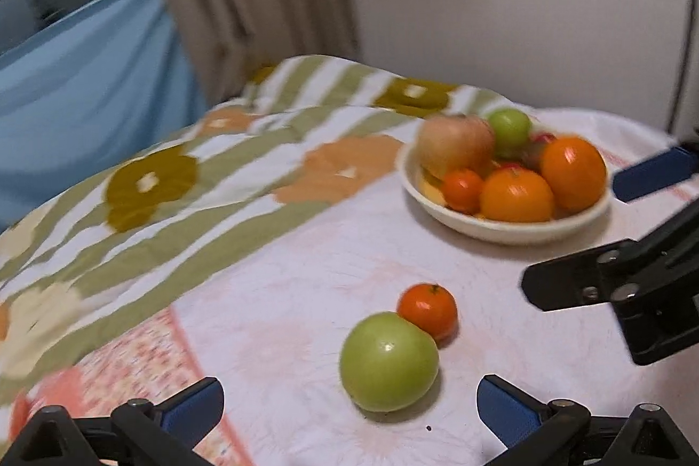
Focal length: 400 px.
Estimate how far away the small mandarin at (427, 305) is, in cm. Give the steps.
Real size ~ 4.2 cm
Endpoints: (406, 289), (458, 329)
Size in the image = sqrt((458 - 406)**2 + (329 - 289)**2) = 66 px
Depth = focal length * real size / size in the image = 400 * 4.2 / 66 = 25.5 cm
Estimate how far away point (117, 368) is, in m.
0.282
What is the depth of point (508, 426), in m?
0.111
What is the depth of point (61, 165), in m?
1.064
